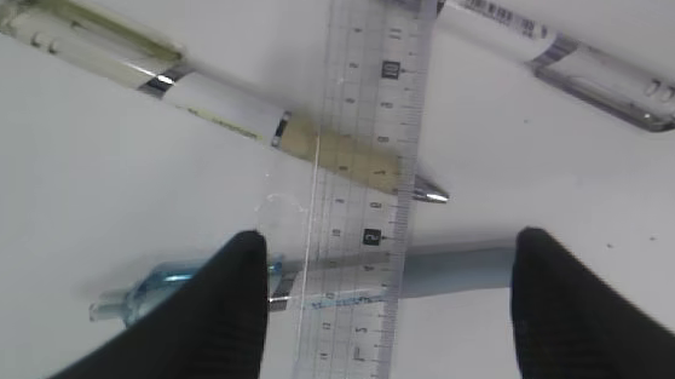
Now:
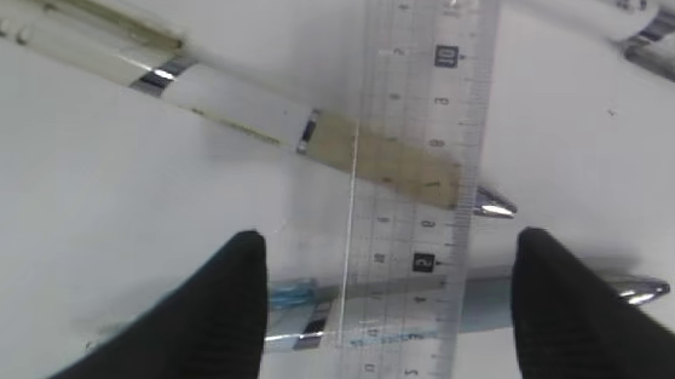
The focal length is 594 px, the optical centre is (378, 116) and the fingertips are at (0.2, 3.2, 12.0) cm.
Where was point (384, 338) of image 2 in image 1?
[338, 301]
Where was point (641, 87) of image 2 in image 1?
[548, 100]
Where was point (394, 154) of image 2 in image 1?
[349, 147]
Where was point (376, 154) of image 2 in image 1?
[334, 147]
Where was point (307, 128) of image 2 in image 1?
[280, 126]
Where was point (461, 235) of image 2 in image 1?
[402, 215]
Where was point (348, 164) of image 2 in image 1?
[312, 155]
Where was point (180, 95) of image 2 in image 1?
[178, 97]
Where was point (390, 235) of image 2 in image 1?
[345, 214]
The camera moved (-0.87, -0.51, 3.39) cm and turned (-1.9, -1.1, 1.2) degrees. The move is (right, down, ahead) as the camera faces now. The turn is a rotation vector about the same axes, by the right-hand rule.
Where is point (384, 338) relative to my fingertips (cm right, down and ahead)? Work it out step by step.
Match in image 1: (338, 301)
Lens distortion: small
With the camera's turn undone = (338, 301) rotated by (1.9, 1.1, -1.2) degrees = (353, 280)
Parallax in y = 280 − 338 = -58 px
Pixels from centre = 280 − 116 = 164 px
Depth = (focal length × move down − pixels from centre × move ahead) / parallax = (594 × (-0.51) − 164 × 3.39) / (-58) = (-302.94 − 555.96) / (-58) = -858.9 / (-58) = 14.8 cm
Right of the camera = (x − centre x) × depth / focal length = (384 − 378) × 14.8 / 594 = 0.1 cm
Down from the camera = (y − centre y) × depth / focal length = (338 − 116) × 14.8 / 594 = 5.5 cm
Offset = (right, down, depth) − fingertips = (0.1, 5.5, 14.8) − (0.2, 3.2, 12.0) = (-0.1, 2.3, 2.8) cm
Between the fingers? no
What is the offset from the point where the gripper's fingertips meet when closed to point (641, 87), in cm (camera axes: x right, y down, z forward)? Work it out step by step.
Match in image 1: (548, 100)
Lens distortion: small
With the camera's turn undone = (548, 100) rotated by (1.9, 1.1, -1.2) degrees = (560, 76)
Parallax in x = 560 − 641 = -81 px
Pixels from centre = 560 − 378 = 182 px
Depth = (focal length × move right − pixels from centre × move ahead) / parallax = (594 × (-0.87) − 182 × 3.39) / (-81) = (-516.78 − 616.98) / (-81) = -1133.76 / (-81) = 14.0 cm
Right of the camera = (x − centre x) × depth / focal length = (641 − 378) × 14.0 / 594 = 6.2 cm
Down from the camera = (y − centre y) × depth / focal length = (87 − 116) × 14.0 / 594 = -0.7 cm
Offset = (right, down, depth) − fingertips = (6.2, -0.7, 14.0) − (0.2, 3.2, 12.0) = (6.0, -3.9, 2.0) cm
Between the fingers? no
